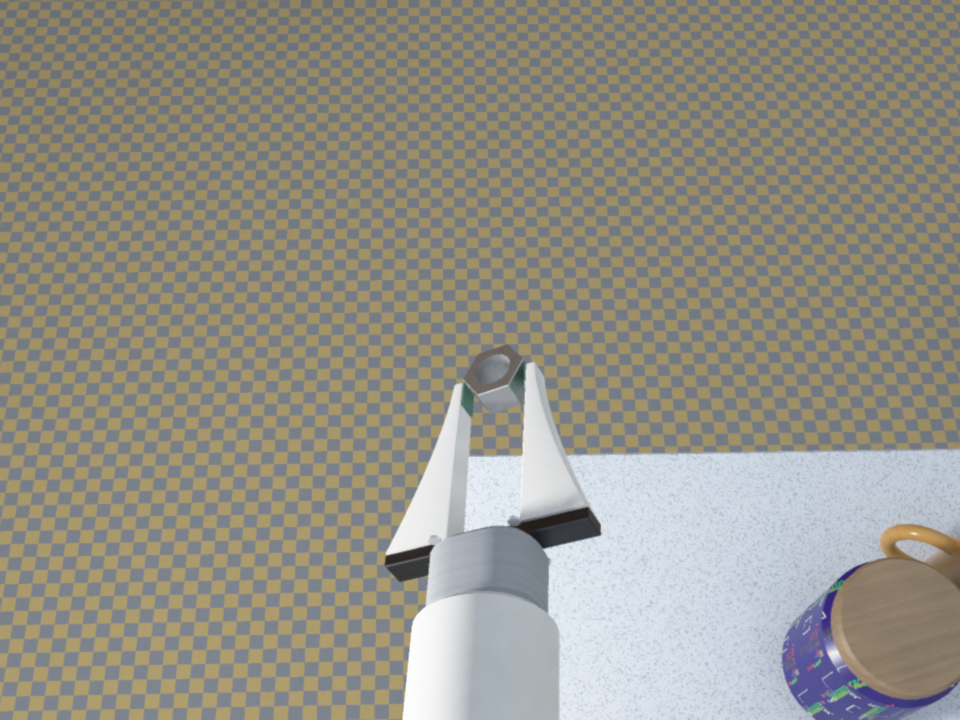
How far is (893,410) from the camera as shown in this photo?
5.393ft

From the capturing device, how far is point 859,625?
25.80 inches

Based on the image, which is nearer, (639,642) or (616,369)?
(639,642)

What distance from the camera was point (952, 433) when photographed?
5.347 ft

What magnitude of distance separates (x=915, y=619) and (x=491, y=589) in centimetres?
33.5

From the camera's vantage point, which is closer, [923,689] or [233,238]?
[923,689]

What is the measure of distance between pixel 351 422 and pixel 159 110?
61.5cm

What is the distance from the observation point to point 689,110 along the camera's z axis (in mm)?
1862

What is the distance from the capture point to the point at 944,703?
754mm

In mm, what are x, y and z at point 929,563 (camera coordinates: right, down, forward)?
(289, 131, 763)

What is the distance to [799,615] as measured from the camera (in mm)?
760

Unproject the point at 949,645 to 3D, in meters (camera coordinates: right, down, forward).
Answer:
(0.257, 0.157, 0.651)

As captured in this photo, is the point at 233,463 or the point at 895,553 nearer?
the point at 895,553

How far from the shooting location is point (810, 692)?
719mm

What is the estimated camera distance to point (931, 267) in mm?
1744

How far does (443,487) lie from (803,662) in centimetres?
33.2

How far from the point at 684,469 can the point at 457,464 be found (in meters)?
0.36
